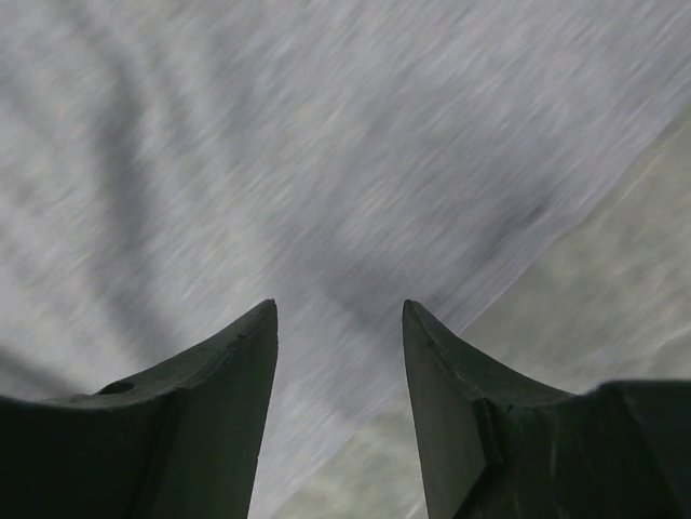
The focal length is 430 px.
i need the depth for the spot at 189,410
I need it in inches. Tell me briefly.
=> I'd say 2.8 inches.
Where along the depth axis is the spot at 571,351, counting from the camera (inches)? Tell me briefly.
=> Estimated at 7.7 inches.
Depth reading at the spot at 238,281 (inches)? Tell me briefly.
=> Somewhere near 7.0 inches.
